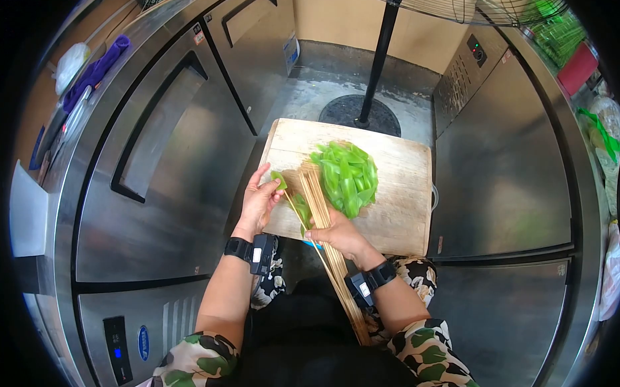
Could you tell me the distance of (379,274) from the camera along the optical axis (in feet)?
1.046

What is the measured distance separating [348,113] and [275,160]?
607mm

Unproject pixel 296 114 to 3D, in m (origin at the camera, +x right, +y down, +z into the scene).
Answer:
(-0.075, -0.424, 1.048)

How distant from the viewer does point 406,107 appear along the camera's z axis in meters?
1.084

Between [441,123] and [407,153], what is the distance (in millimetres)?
521

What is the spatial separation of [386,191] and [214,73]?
21.52 inches

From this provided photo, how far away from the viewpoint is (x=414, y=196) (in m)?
0.514

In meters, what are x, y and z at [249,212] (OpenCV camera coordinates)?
(-0.114, 0.034, 0.371)

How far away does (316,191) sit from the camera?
0.407 m

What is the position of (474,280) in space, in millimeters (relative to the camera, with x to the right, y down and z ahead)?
(439, 233, 381)

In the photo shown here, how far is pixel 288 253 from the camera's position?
827 mm

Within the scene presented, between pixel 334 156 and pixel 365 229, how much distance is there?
202 mm

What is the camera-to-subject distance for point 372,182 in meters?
0.509

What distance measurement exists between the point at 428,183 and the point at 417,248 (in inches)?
7.56

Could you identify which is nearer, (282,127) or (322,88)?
(282,127)

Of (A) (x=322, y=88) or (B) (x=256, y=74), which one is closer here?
(B) (x=256, y=74)

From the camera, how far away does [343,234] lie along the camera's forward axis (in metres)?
0.349

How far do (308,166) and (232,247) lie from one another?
30.3 cm

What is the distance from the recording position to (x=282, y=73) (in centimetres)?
83.9

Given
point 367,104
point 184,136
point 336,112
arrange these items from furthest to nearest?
1. point 336,112
2. point 367,104
3. point 184,136

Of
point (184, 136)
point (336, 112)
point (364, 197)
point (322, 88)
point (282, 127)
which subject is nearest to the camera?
point (184, 136)

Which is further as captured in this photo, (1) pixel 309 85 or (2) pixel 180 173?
(1) pixel 309 85

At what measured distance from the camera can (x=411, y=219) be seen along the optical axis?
49.6 cm
